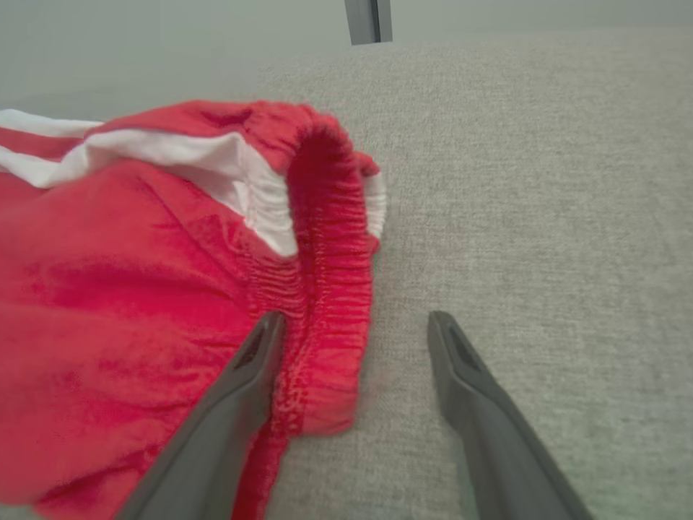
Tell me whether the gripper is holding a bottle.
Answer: No, there is no bottle in the gripper.
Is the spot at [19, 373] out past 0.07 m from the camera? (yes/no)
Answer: Yes.
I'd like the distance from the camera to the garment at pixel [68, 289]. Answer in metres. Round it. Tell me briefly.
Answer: Estimated at 0.11 m.
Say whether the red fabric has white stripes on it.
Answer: Yes, it has white stripes.
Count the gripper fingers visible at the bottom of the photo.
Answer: There are two gripper fingers visible.
